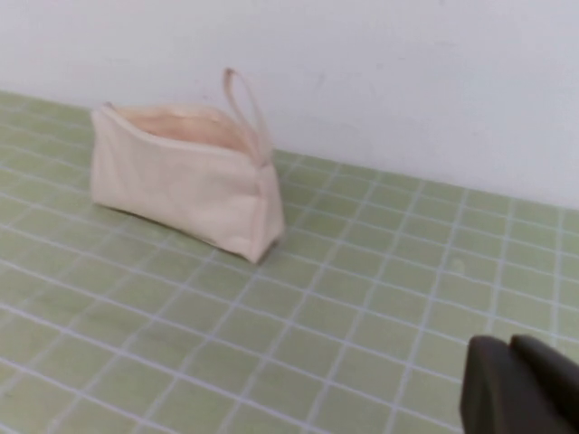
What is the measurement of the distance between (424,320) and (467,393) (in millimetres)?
341

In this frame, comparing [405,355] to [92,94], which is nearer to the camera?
[405,355]

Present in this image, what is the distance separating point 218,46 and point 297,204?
21.3cm

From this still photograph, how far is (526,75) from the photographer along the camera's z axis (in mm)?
539

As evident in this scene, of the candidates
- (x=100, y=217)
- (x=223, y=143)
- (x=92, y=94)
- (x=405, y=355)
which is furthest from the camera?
(x=92, y=94)

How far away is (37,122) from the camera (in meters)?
0.669

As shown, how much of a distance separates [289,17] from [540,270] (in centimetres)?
35.8

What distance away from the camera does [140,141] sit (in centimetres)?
45.2

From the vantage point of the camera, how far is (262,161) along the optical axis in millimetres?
439

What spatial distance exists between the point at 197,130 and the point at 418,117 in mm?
254

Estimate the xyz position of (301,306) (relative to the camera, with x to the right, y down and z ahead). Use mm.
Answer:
(16, 69, 445)

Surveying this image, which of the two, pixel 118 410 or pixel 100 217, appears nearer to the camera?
pixel 118 410

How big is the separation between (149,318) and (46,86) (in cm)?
45.9

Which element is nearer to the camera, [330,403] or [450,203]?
[330,403]

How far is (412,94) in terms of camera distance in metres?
0.585

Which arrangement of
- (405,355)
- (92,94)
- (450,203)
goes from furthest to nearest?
(92,94) > (450,203) > (405,355)

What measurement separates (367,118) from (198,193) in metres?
0.247

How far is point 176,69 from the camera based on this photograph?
661mm

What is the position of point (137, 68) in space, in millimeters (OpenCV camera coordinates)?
(-178, -192, 679)

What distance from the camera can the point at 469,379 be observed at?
0.114 m

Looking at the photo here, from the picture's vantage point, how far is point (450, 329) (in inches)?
17.21

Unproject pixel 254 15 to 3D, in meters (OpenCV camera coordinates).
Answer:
(-0.029, -0.225, 0.594)

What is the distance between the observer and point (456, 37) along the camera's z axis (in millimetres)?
540
